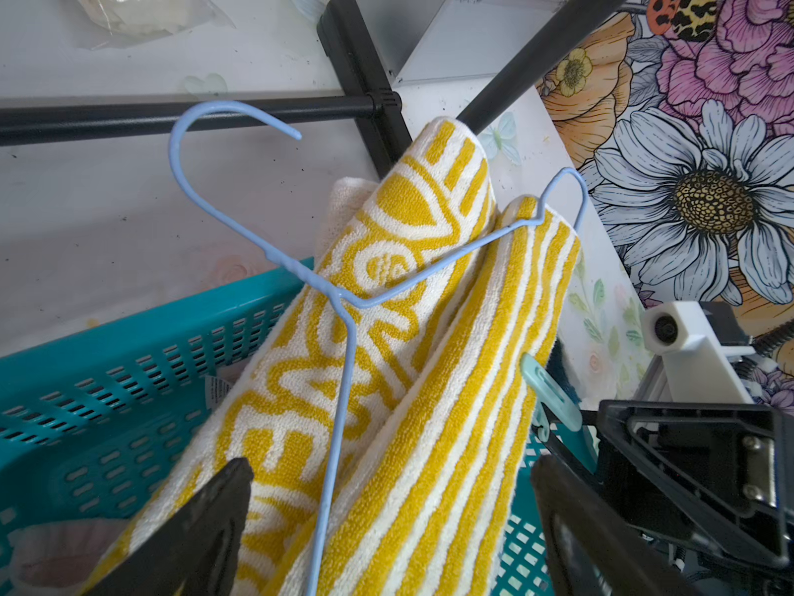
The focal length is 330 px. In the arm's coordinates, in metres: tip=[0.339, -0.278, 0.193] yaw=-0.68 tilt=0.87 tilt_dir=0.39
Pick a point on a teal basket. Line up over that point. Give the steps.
Teal basket: at (65, 427)
Going straight down, the gripper lands at: (337, 450)
Offset right in the image ≈ -0.108 m
Offset up in the image ≈ 0.005 m
Image right, in the arm's axes = (cos(yaw), sin(yaw)) = (cos(-0.68), sin(-0.68)) = (0.778, -0.629)
Image up, in the arm's axes = (-sin(yaw), cos(yaw)) = (0.629, 0.778)
Move = offset right × image right + offset up × image up = -0.108 × (0.778, -0.629) + 0.005 × (0.629, 0.778) = (-0.081, 0.072) m
Target = tip + move = (0.339, -0.278) + (-0.081, 0.072) = (0.258, -0.206) m
Distance to move = √((-0.081)² + 0.072²) = 0.108 m
Lined up to begin with (within 0.02 m)? 0.108 ≥ 0.02, so no
